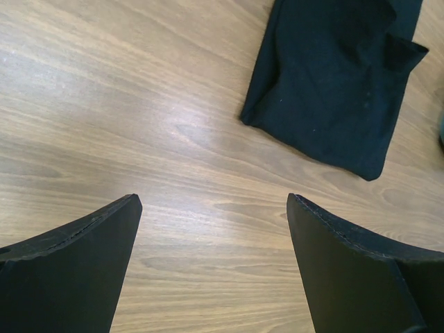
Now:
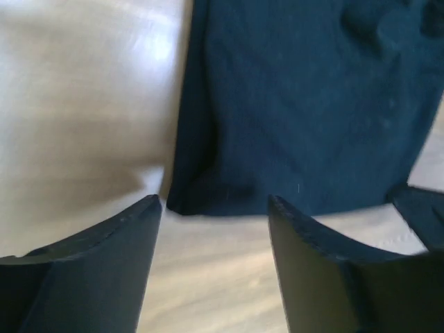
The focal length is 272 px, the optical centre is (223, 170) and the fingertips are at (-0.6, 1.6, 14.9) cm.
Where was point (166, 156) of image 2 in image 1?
[244, 87]
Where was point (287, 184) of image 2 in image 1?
[307, 125]
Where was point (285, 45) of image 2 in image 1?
[311, 47]
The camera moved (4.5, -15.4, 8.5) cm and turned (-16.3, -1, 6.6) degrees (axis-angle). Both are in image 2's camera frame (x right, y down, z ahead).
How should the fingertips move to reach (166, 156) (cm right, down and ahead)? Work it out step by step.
Match in image 1: (244, 87)
Lens distortion: small
With the camera's turn undone = (244, 87) rotated by (16.3, 1, -6.6) degrees = (236, -11)
Disparity in y = -11 - 156 = -167 px
Pixels from centre = -11 - 170 = -181 px
Depth = (focal length * move down - pixels from centre * move ahead) / disparity = (272 * (-15.4) - (-181) * 8.5) / (-167) = (-4188.8 - (-1538.5)) / (-167) = -2650.3 / (-167) = 15.9 cm
Right of the camera = (x - centre x) * depth / focal length = (166 - 223) * 15.9 / 272 = -3.3 cm
Down from the camera = (y - centre y) * depth / focal length = (156 - 170) * 15.9 / 272 = -0.8 cm
Offset = (right, down, depth) - fingertips = (-3.3, -0.8, 15.9) - (-0.6, 1.6, 14.9) = (-2.7, -2.4, 1.0) cm
Would the fingertips close on that exact spot? no
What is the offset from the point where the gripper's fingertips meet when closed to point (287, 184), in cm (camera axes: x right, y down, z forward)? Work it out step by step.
Match in image 1: (307, 125)
Lens distortion: small
With the camera's turn undone = (307, 125) rotated by (16.3, 1, -6.6) degrees = (310, 28)
Disparity in y = 28 - 184 = -156 px
Pixels from centre = 28 - 170 = -142 px
Depth = (focal length * move down - pixels from centre * move ahead) / disparity = (272 * (-15.4) - (-142) * 8.5) / (-156) = (-4188.8 - (-1207)) / (-156) = -2981.8 / (-156) = 19.1 cm
Right of the camera = (x - centre x) * depth / focal length = (287 - 223) * 19.1 / 272 = 4.5 cm
Down from the camera = (y - centre y) * depth / focal length = (184 - 170) * 19.1 / 272 = 1.0 cm
Offset = (right, down, depth) - fingertips = (4.5, 1.0, 19.1) - (-0.6, 1.6, 14.9) = (5.1, -0.6, 4.2) cm
Would the fingertips close on that exact spot? no
